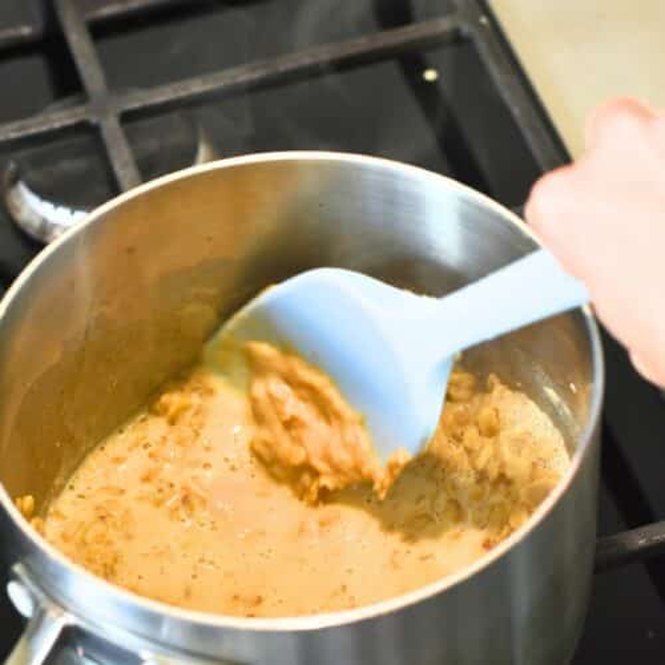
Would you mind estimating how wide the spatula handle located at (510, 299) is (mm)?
That'd be about 17 millimetres.
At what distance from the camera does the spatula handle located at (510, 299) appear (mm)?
It's roughly 543 millimetres from the lens.
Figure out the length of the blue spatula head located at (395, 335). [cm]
Around 10.9 centimetres, longest side.
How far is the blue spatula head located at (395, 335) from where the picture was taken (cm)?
The blue spatula head located at (395, 335) sits about 57.9 centimetres away.
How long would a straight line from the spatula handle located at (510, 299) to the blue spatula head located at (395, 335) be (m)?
Around 0.049 metres, point to point.
